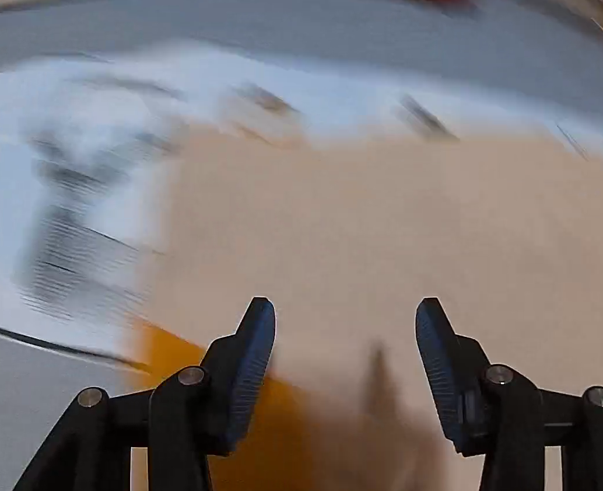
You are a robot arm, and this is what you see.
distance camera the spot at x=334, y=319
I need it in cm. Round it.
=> ~20 centimetres
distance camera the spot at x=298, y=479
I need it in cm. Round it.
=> ~16 centimetres
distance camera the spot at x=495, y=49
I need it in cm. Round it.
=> ~43 centimetres
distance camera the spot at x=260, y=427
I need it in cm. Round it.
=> ~17 centimetres
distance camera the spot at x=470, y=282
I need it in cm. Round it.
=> ~22 centimetres
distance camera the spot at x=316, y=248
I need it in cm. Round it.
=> ~22 centimetres
